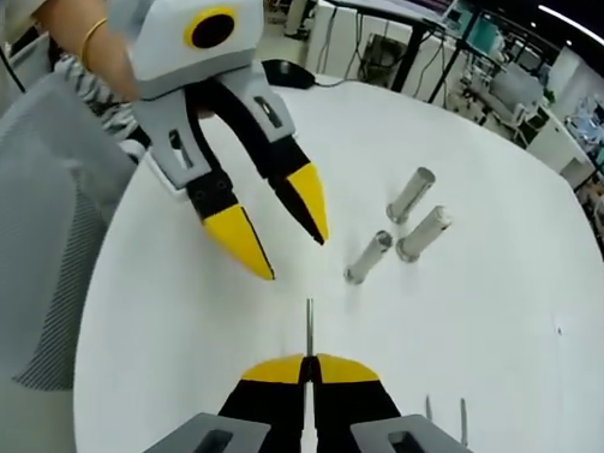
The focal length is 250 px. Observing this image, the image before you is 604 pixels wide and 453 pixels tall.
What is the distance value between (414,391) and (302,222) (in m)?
0.17

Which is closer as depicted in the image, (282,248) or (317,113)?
(282,248)

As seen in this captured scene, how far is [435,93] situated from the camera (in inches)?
59.31

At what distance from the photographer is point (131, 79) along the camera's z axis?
0.331 feet

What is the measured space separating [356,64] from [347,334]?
75.21 inches

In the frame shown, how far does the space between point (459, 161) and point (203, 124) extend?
1.269 ft

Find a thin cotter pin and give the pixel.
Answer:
(310, 328)

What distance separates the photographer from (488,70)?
5.675 feet

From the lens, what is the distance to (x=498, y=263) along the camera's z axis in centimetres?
25.0

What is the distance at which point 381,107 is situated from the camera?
0.39m

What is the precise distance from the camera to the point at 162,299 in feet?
0.57

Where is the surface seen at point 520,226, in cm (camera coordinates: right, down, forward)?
(35.6, -0.8, 30.2)

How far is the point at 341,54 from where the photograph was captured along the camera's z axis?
5.077 feet

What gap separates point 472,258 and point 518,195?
0.840ft

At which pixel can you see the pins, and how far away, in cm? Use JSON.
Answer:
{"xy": [424, 234], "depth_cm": 19.8}

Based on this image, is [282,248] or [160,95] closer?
[160,95]

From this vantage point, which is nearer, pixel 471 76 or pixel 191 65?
pixel 191 65

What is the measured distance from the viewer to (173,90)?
4.69 inches

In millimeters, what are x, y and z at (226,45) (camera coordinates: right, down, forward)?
(-40, -98, 107)
